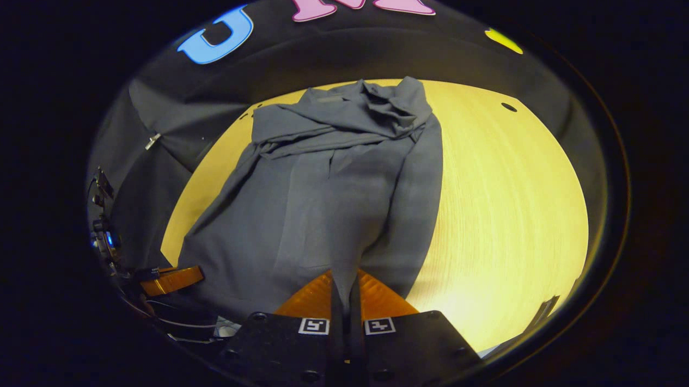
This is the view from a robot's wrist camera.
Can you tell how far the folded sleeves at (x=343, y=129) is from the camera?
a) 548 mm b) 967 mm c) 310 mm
c
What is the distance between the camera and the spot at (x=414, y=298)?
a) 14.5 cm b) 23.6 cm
a
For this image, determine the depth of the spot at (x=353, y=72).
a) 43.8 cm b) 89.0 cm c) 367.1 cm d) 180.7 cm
a
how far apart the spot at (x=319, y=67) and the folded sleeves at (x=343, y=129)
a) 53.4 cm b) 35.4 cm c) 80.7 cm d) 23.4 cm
b
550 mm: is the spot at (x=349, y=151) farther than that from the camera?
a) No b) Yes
a
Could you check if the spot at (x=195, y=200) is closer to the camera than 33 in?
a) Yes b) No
a
